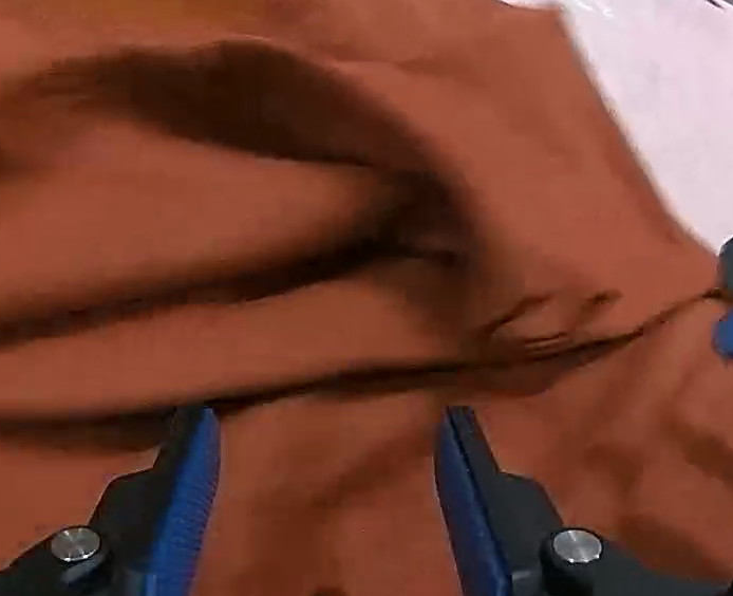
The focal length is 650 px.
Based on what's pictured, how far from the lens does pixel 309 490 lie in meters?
0.16

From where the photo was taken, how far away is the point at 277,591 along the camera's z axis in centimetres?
14.5

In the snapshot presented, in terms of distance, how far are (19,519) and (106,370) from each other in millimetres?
44

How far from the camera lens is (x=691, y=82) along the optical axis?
0.46 metres

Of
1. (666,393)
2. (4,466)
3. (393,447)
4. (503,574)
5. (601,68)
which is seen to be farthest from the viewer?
(601,68)

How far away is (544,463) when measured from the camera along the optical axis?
196mm

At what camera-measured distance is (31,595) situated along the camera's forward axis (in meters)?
0.06

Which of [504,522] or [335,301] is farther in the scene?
[335,301]

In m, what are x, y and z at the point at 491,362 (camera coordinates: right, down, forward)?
(0.041, 0.021, 0.208)

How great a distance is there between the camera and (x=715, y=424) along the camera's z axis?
0.22 m

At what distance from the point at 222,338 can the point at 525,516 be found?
0.11 meters

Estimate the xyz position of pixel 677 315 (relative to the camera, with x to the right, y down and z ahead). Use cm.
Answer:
(13.3, 0.9, 25.5)

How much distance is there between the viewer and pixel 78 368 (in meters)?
0.15

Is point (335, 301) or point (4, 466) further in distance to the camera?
point (335, 301)

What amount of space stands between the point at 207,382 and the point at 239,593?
0.179 feet

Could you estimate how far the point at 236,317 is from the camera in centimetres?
17.6

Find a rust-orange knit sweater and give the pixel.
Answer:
[87, 221]
